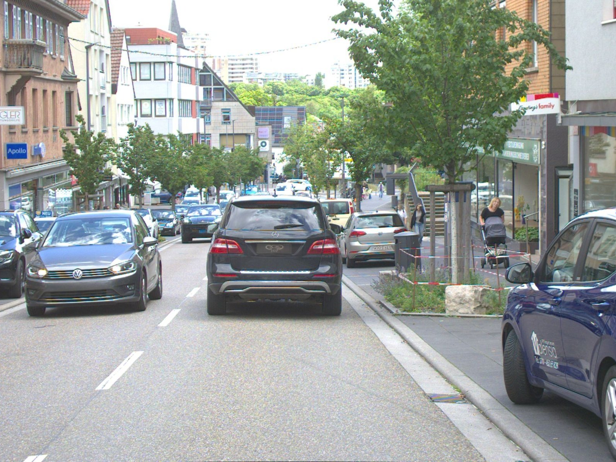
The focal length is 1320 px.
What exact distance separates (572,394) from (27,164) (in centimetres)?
4104

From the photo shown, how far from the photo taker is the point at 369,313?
19.4 metres

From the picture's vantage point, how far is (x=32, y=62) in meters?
46.4

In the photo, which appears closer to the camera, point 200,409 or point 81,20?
point 200,409

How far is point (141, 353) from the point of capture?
13.9 m

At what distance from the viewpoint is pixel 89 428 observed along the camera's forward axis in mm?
9066

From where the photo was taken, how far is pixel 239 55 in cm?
4424

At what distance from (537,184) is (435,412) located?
27.5 m

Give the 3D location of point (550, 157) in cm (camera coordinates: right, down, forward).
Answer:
(563, -170, 3071)

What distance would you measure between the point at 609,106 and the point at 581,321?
17.6 meters

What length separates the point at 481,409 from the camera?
10195mm

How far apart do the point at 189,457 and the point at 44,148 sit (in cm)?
4466

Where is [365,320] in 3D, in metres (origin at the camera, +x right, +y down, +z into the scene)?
(0.79, 1.22, 18.08)

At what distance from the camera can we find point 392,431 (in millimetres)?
9041

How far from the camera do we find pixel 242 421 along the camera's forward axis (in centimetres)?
931

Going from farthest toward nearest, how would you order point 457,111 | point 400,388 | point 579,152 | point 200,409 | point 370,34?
point 579,152
point 370,34
point 457,111
point 400,388
point 200,409

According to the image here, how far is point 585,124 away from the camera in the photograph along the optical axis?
25275mm

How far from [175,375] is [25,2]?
126ft

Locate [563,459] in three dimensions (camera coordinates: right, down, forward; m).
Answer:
(1.54, 1.36, 7.97)

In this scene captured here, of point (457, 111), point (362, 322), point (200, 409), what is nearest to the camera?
point (200, 409)

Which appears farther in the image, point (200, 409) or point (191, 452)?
point (200, 409)

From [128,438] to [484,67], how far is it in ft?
36.7

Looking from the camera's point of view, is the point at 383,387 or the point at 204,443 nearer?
the point at 204,443
